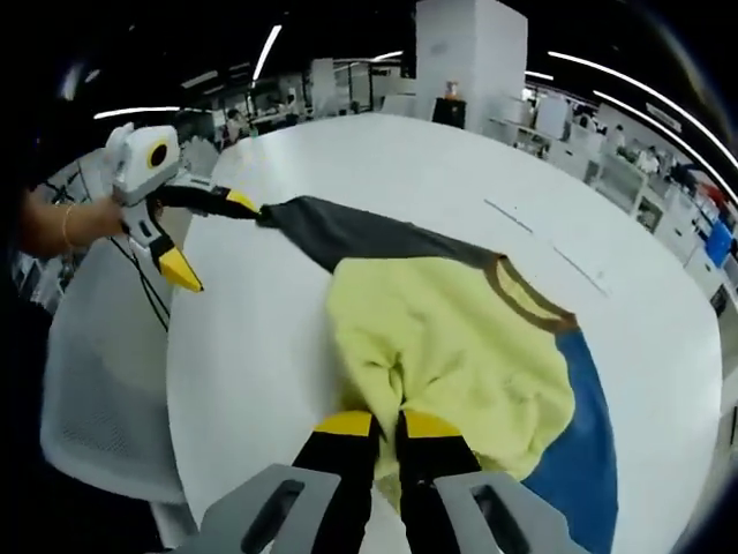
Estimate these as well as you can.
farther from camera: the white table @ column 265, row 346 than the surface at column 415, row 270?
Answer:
Nope
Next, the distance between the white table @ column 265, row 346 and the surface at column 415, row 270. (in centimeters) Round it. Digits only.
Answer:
19
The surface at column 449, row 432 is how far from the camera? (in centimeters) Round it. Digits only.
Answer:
9
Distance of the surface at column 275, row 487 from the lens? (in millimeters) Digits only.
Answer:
47
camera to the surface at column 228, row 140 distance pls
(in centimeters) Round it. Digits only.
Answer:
327
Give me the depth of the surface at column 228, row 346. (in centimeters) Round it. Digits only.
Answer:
22
